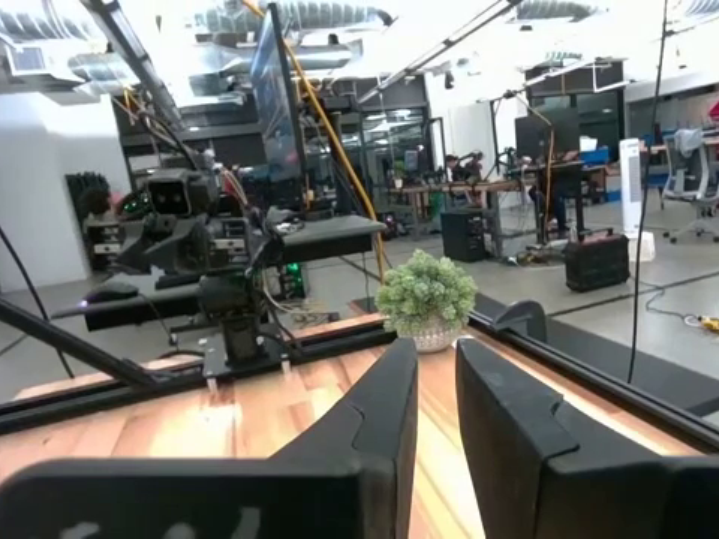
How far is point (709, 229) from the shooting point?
433.2cm

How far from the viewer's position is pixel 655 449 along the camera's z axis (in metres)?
0.410

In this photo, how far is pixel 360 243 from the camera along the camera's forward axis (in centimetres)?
120.7

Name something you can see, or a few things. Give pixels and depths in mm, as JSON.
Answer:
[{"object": "small potted plant", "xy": [426, 297], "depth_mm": 661}]

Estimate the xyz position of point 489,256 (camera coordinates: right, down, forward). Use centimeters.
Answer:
(131.8, -12.9, 484.2)

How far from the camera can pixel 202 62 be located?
4.983 m

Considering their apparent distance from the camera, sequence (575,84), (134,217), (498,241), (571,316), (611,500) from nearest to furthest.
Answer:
(611,500) → (134,217) → (571,316) → (498,241) → (575,84)

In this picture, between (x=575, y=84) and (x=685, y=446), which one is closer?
(x=685, y=446)

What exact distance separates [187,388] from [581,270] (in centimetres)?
327.6

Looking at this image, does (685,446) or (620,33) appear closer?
(685,446)

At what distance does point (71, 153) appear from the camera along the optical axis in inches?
215.21

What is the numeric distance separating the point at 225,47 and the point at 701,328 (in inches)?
186.17

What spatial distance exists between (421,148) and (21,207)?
172.81 inches

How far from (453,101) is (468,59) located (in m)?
0.470

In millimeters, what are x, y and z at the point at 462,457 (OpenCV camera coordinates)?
(98, 179, 454)

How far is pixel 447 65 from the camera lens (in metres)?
5.376

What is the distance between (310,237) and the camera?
46.38 inches

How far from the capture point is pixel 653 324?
2.696 metres
